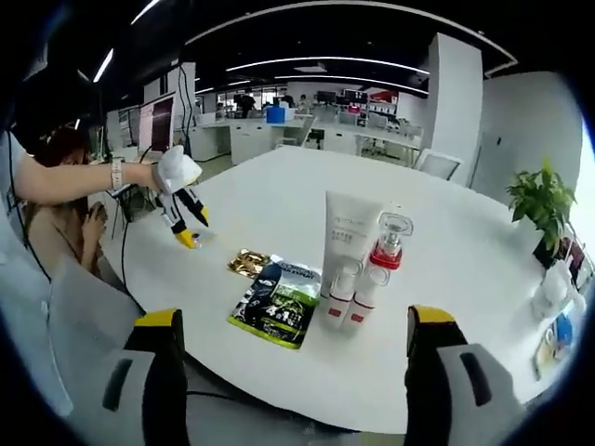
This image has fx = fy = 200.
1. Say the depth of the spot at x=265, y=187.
I'd say 65.6 centimetres.
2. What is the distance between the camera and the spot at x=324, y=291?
Roughly 25.5 centimetres from the viewpoint.
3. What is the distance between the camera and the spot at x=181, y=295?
The spot at x=181, y=295 sits about 28.3 centimetres away.
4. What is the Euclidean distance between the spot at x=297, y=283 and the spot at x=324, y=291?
It comes to 7.5 centimetres.
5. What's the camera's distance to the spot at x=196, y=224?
Close to 46.6 centimetres.
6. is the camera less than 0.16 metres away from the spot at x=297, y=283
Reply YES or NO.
NO
